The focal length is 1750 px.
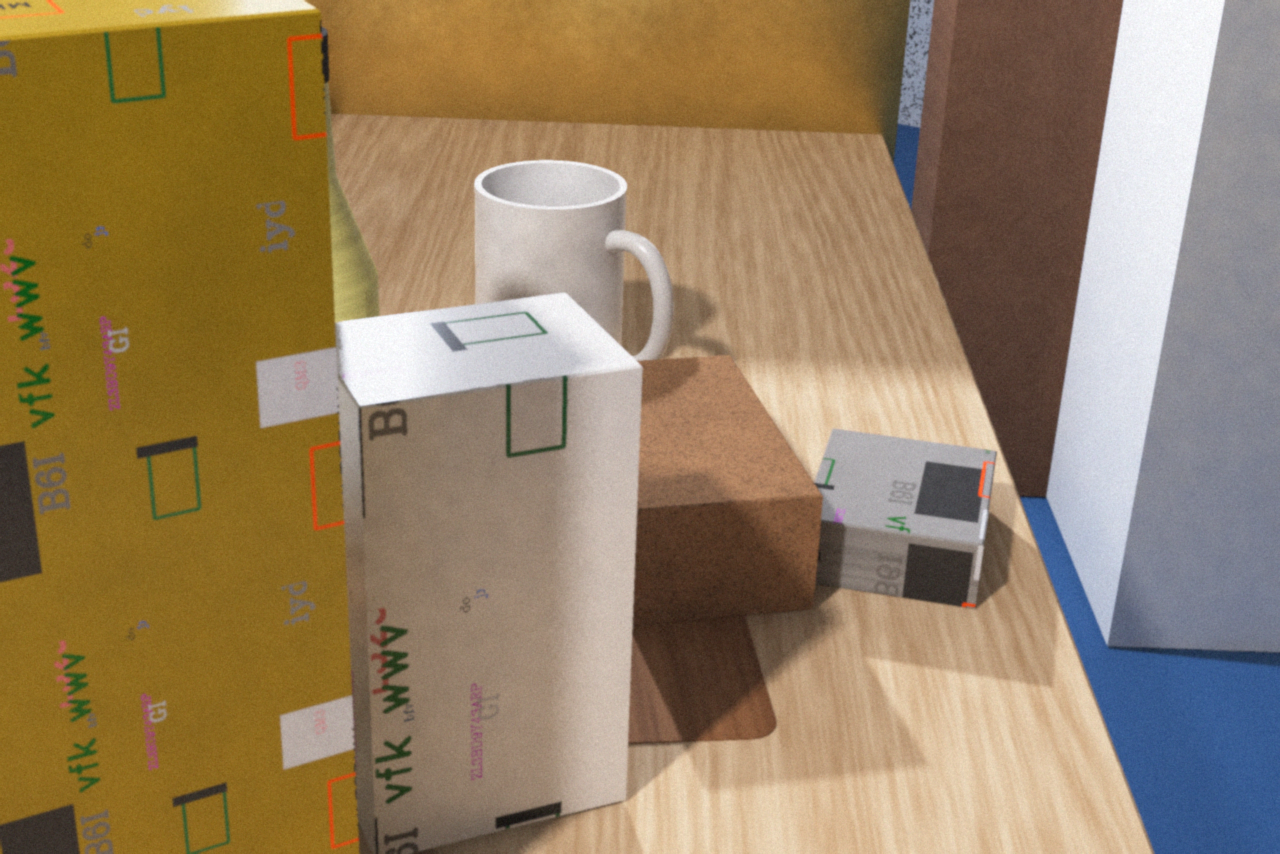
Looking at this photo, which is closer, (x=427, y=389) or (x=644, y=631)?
(x=427, y=389)

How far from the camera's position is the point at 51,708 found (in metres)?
0.432

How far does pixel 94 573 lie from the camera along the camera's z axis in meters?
0.423

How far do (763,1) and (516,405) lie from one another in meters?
0.846

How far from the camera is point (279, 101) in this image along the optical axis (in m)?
0.399

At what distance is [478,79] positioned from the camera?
1.328 m

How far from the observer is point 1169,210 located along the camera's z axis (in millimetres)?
1863

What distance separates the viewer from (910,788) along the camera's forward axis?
0.621 meters

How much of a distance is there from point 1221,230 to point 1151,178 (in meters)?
0.143

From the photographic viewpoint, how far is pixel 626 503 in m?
0.554

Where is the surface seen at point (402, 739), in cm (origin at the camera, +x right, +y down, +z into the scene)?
(-7.5, 9.9, 55.7)

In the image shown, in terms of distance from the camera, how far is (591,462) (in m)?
0.542

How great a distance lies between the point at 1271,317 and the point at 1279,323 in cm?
1.2

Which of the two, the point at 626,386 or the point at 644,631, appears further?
the point at 644,631

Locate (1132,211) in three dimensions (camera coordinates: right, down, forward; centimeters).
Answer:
(56.3, -24.6, 200.3)

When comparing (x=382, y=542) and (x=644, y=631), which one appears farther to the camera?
(x=644, y=631)

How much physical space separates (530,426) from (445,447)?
0.027 metres
